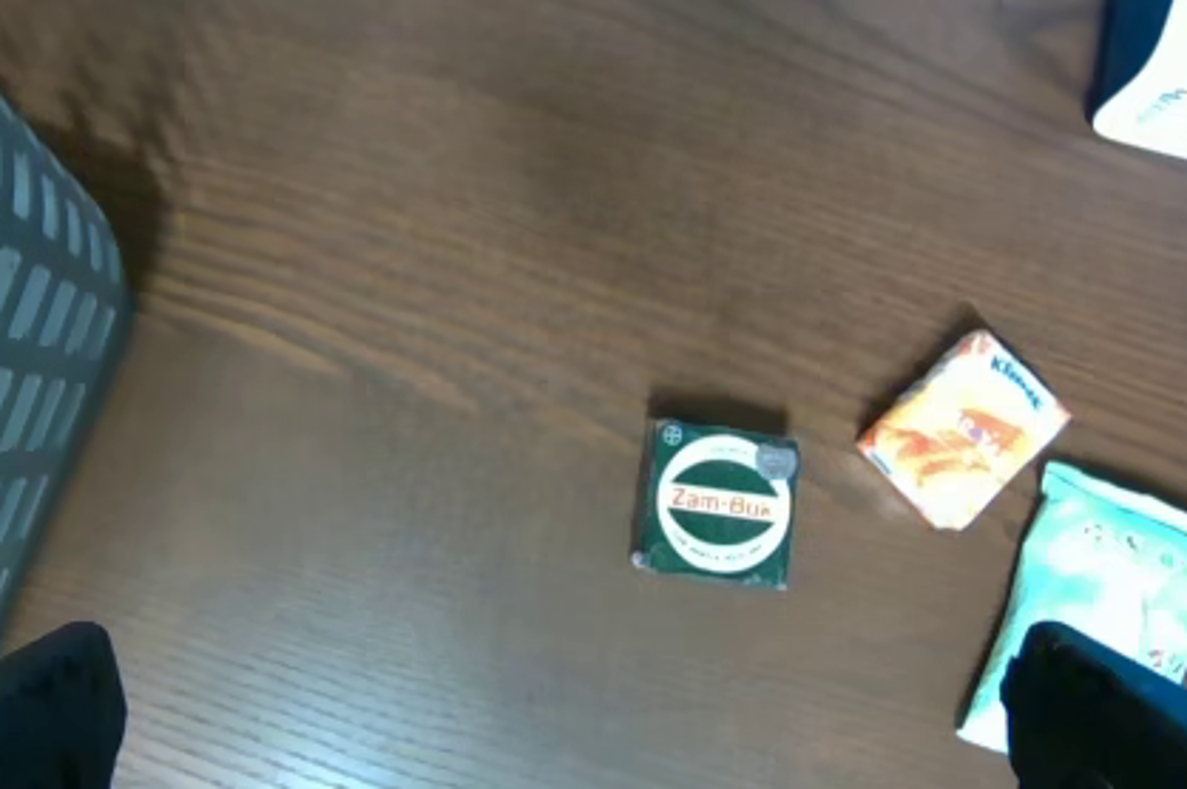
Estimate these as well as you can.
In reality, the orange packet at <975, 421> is 5.4 cm wide.
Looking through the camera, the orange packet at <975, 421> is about 39.3 cm away.
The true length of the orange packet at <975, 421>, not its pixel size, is 7.6 cm.
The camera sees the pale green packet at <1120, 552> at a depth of 39.0 cm.
